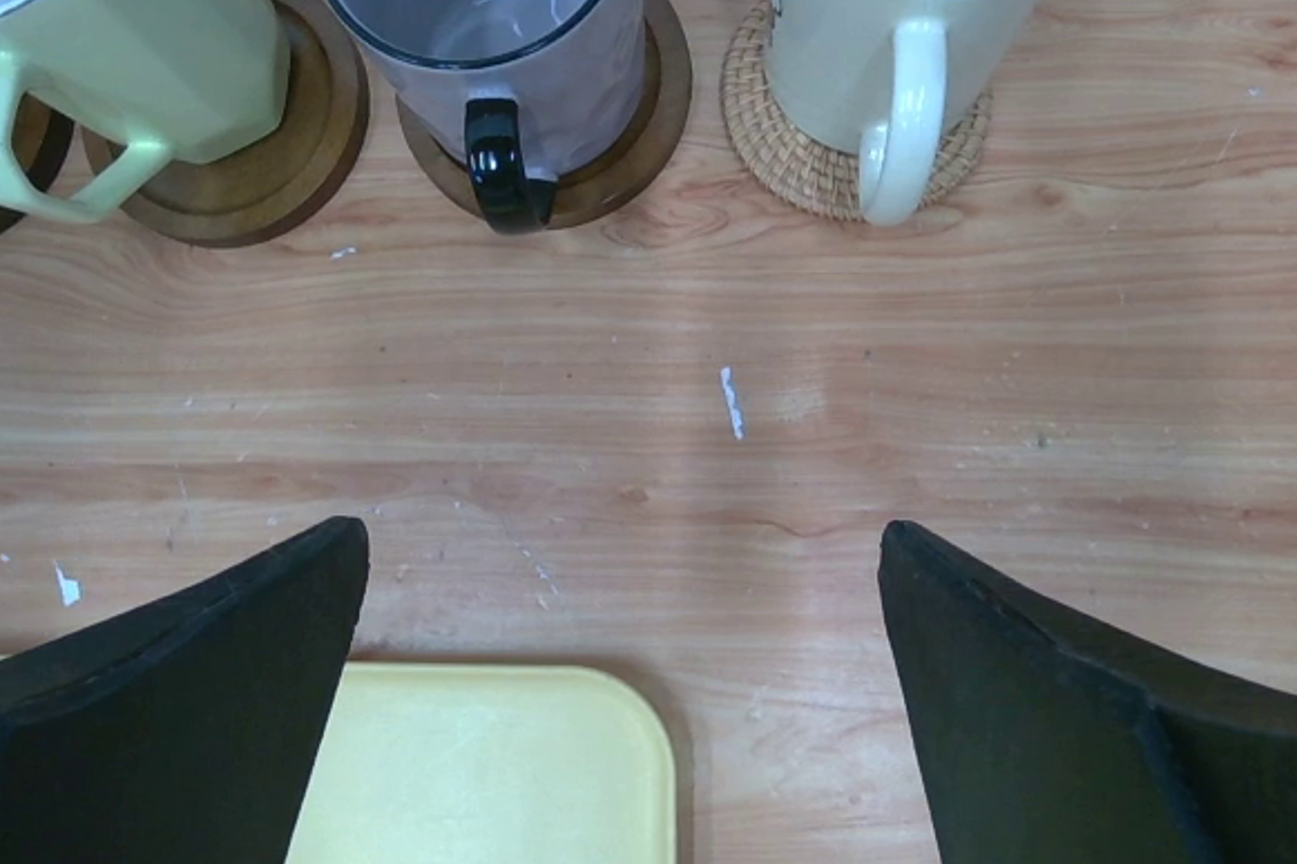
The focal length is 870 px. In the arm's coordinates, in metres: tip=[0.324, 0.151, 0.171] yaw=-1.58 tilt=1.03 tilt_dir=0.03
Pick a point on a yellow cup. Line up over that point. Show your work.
Yellow cup: at (110, 10)
Going straight down, the gripper lands at: (670, 559)
Error right in the image ≈ -0.142 m
Error up in the image ≈ 0.142 m
Image right, in the arm's axes = (cos(yaw), sin(yaw)) = (cos(-1.58), sin(-1.58)) = (-0.009, -1.000)
Image up, in the arm's axes = (-sin(yaw), cos(yaw)) = (1.000, -0.009)
Move = error right × image right + error up × image up = -0.142 × (-0.009, -1.000) + 0.142 × (1.000, -0.009) = (0.143, 0.141) m
Target = tip + move = (0.324, 0.151) + (0.143, 0.141) = (0.467, 0.292) m
Distance to move = √(0.143² + 0.141²) = 0.201 m
Lined up to begin with (within 0.02 m)? 0.201 ≥ 0.02, so no
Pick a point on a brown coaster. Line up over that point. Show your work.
Brown coaster: at (244, 199)
Going straight down, the gripper lands at: (670, 559)
Error right in the image ≈ -0.158 m
Error up in the image ≈ 0.133 m
Image right, in the arm's axes = (cos(yaw), sin(yaw)) = (cos(-1.58), sin(-1.58)) = (-0.009, -1.000)
Image up, in the arm's axes = (-sin(yaw), cos(yaw)) = (1.000, -0.009)
Move = error right × image right + error up × image up = -0.158 × (-0.009, -1.000) + 0.133 × (1.000, -0.009) = (0.134, 0.157) m
Target = tip + move = (0.324, 0.151) + (0.134, 0.157) = (0.458, 0.308) m
Distance to move = √(0.134² + 0.157²) = 0.206 m
Lined up to begin with (within 0.02 m)? 0.206 ≥ 0.02, so no
